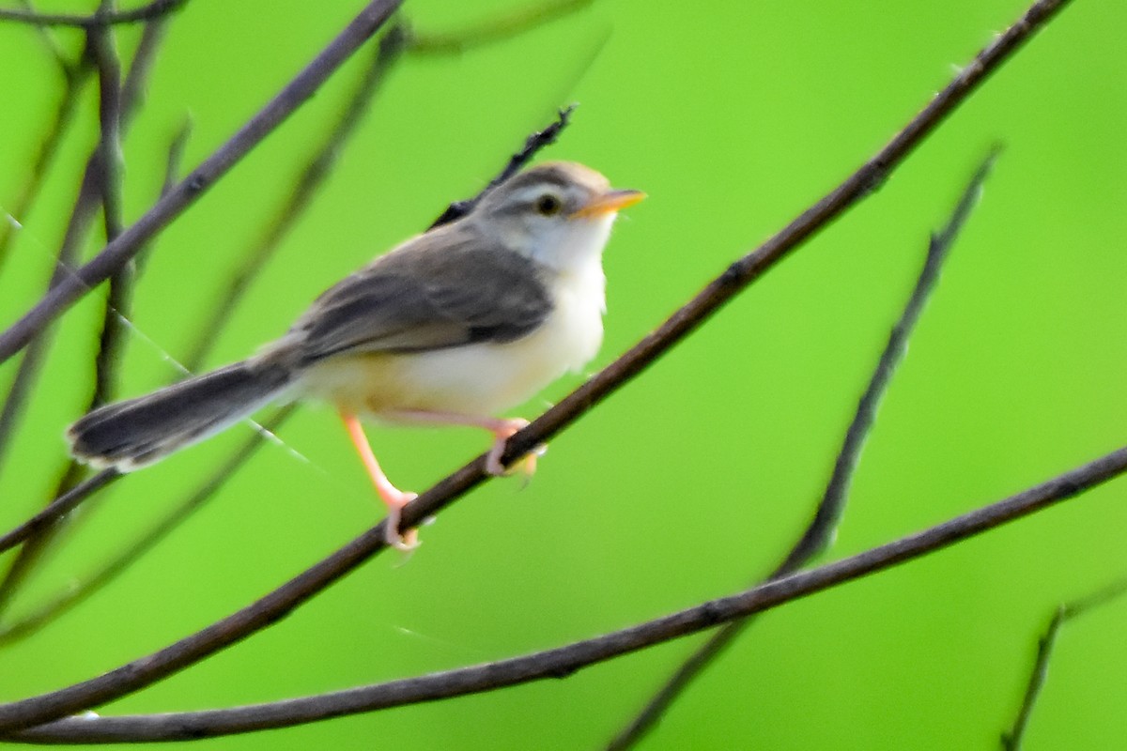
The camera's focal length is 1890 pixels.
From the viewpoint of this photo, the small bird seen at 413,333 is 14.4 inches away.
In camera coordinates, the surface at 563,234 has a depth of 15.4 inches.
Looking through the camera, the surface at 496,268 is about 15.3 inches away.
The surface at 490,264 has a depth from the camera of 15.4 inches.
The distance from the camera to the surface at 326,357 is 13.9 inches.
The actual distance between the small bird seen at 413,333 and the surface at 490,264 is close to 1.2 inches.
